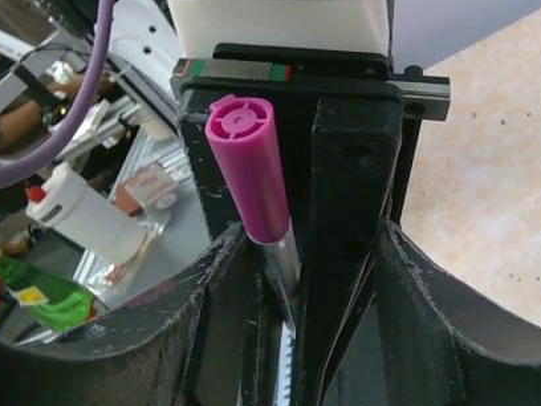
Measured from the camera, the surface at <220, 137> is 11.3 centimetres away.
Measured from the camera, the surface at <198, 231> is 79.1 centimetres away.
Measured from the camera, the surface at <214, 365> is 9.9 centimetres away.
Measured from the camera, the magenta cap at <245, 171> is 11.6 centimetres away.
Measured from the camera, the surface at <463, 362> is 6.7 centimetres away.
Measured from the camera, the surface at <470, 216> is 49.7 centimetres away.
